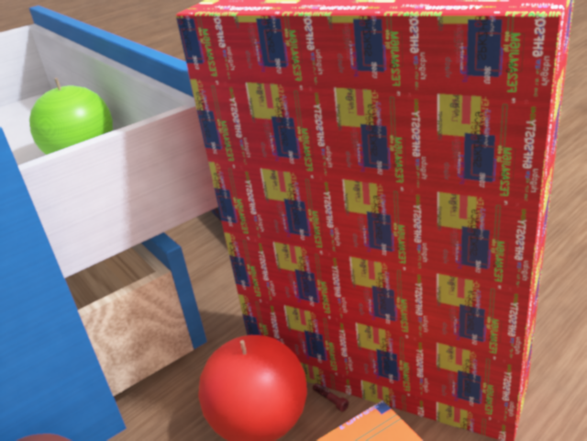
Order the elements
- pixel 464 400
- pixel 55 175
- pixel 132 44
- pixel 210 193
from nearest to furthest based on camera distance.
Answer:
pixel 55 175, pixel 464 400, pixel 210 193, pixel 132 44

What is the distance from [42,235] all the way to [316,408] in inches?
8.75

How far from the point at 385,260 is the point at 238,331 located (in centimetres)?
20.0

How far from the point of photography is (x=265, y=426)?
0.380 m

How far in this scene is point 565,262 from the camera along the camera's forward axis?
53.6 centimetres

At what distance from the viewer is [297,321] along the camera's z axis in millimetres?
423

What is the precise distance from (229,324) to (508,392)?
0.795 ft

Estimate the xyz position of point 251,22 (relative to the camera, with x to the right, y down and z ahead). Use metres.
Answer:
(-0.022, -0.102, 0.312)

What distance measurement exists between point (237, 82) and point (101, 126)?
218 mm

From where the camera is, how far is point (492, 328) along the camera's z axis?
13.63 inches

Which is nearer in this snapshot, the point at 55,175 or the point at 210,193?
the point at 55,175

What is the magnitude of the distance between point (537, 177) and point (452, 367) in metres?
0.145

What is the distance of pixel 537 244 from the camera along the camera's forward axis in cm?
31.5

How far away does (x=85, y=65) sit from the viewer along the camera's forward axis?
0.565m

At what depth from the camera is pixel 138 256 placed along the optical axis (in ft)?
1.530

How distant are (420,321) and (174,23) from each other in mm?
1291

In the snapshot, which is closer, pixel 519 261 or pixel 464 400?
pixel 519 261

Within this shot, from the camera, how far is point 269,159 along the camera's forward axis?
356mm

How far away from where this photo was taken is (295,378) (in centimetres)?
39.4

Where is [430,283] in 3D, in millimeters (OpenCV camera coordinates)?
(79, 36, 350)

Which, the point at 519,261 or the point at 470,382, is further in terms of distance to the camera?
the point at 470,382

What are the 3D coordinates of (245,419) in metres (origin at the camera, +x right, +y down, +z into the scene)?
(-0.030, 0.124, 0.377)

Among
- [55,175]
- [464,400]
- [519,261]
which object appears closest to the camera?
[519,261]
